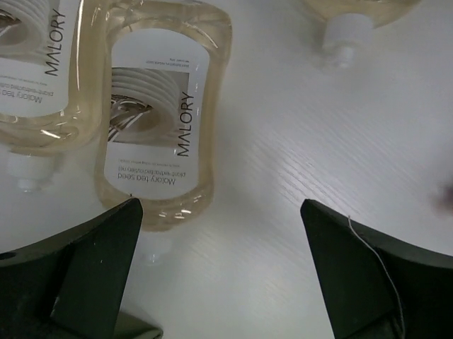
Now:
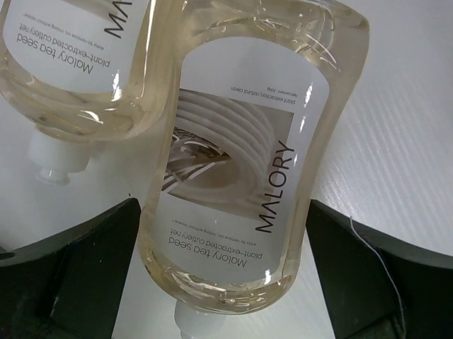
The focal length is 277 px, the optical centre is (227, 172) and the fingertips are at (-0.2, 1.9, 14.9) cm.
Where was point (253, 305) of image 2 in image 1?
[187, 217]
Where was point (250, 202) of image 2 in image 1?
[170, 136]
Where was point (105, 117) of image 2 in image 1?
[58, 130]
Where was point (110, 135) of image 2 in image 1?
[66, 143]
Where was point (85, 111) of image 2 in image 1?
[42, 130]
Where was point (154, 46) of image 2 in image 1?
[82, 77]
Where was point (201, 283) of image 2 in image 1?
[145, 203]
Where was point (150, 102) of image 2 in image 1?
[87, 115]
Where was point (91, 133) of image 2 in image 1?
[49, 143]
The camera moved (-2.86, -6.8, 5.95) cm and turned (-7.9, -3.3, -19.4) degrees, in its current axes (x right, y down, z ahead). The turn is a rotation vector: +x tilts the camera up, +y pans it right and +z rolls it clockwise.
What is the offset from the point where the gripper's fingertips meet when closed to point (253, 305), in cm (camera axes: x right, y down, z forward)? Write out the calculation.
Same point in image 1: (187, 217)
Lens distortion: small
Corrected for the turn = (187, 217) rotated by (7.9, 3.3, 19.4) degrees = (197, 166)
Shift in y = 166 - 305 = -139 px
Pixels from centre = 166 - 172 = -6 px
Depth = (focal length * move down - pixels from centre * move ahead) / shift = (277 * (-6.8) - (-6) * 5.95) / (-139) = (-1883.6 - (-35.7)) / (-139) = -1847.9 / (-139) = 13.3 cm
Right of the camera = (x - centre x) * depth / focal length = (253 - 227) * 13.3 / 277 = 1.2 cm
Down from the camera = (y - centre y) * depth / focal length = (305 - 172) * 13.3 / 277 = 6.4 cm
Offset = (right, down, depth) - fingertips = (1.2, 6.4, 13.3) - (-0.2, 1.9, 14.9) = (1.4, 4.5, -1.6) cm
Between the fingers? maybe
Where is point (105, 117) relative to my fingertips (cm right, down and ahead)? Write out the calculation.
Same point in image 1: (58, 130)
Lens distortion: small
Corrected for the turn = (58, 130) rotated by (7.9, 3.3, 19.4) degrees = (102, 40)
Shift in y = 40 - 117 = -77 px
Pixels from centre = 40 - 172 = -132 px
Depth = (focal length * move down - pixels from centre * move ahead) / shift = (277 * (-6.8) - (-132) * 5.95) / (-77) = (-1883.6 - (-785.4)) / (-77) = -1098.2 / (-77) = 14.3 cm
Right of the camera = (x - centre x) * depth / focal length = (105 - 227) * 14.3 / 277 = -6.3 cm
Down from the camera = (y - centre y) * depth / focal length = (117 - 172) * 14.3 / 277 = -2.8 cm
Offset = (right, down, depth) - fingertips = (-6.3, -2.8, 14.3) - (-0.2, 1.9, 14.9) = (-6.1, -4.7, -0.6) cm
Between the fingers? no
